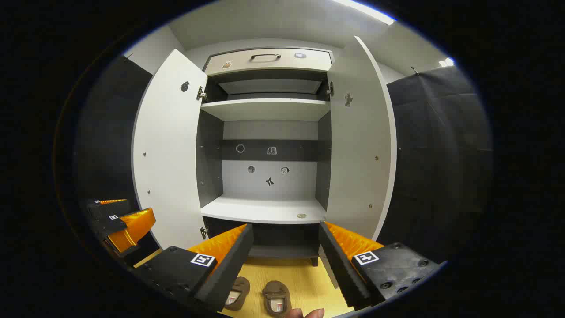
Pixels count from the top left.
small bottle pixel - No small bottle in view
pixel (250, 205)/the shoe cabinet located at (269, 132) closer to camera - Pixel (250, 205)
